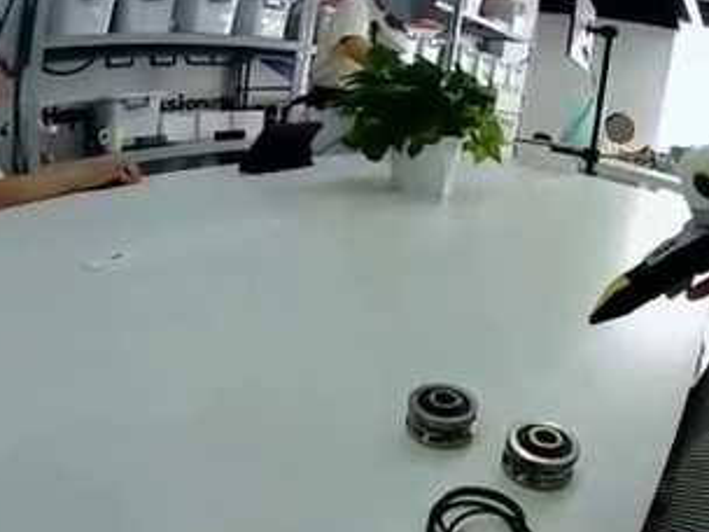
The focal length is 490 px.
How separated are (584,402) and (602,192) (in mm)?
1281

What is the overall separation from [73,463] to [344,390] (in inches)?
7.14

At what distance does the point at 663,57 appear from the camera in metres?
4.574

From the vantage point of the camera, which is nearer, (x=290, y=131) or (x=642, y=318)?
(x=642, y=318)

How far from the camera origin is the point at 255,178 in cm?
110.8

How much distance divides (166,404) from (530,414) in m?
0.238

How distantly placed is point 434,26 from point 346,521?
433.2 cm

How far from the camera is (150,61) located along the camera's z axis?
258.3 centimetres

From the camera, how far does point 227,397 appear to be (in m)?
0.306

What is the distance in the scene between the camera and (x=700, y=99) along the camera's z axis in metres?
4.344

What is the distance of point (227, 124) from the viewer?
273.8 centimetres

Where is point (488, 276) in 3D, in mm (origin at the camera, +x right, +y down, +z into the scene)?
(153, 11, 552)

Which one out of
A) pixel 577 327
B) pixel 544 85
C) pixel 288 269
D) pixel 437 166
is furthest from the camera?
pixel 544 85

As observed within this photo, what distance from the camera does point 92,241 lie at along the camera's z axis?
63.3 centimetres

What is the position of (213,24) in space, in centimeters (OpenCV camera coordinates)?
(-75.5, -119.7, 218.9)

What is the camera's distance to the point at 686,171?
30.2cm

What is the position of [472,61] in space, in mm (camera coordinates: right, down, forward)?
(931, -1815, 3994)

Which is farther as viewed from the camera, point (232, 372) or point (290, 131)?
point (290, 131)

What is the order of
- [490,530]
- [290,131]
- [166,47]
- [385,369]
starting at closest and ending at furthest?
1. [490,530]
2. [385,369]
3. [290,131]
4. [166,47]

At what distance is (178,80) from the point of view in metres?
2.763

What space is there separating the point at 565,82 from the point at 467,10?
2162 mm

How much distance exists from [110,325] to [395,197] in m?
0.666

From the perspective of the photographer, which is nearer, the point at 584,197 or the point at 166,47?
the point at 584,197
